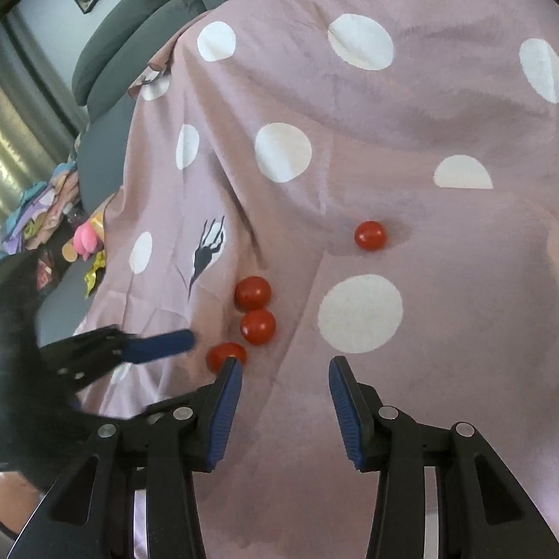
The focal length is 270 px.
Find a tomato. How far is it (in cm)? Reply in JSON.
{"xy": [258, 325], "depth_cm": 20.9}
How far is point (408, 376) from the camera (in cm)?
15.4
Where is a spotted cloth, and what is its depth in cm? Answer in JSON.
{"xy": [473, 127], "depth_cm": 17.7}
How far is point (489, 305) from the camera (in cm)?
14.8
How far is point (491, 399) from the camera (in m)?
0.116
